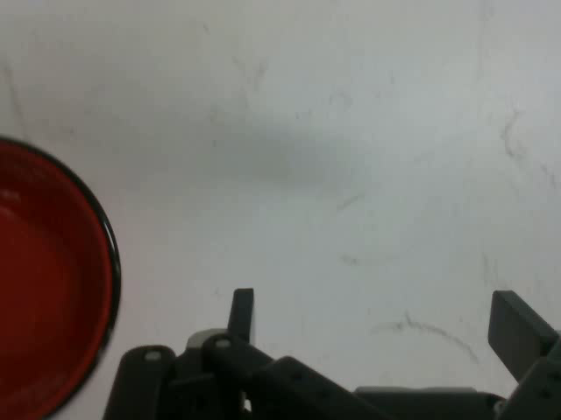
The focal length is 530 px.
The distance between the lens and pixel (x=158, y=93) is 33.5 cm.
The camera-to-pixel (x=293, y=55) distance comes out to 34.2 cm.
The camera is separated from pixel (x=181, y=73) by 33.6 cm.
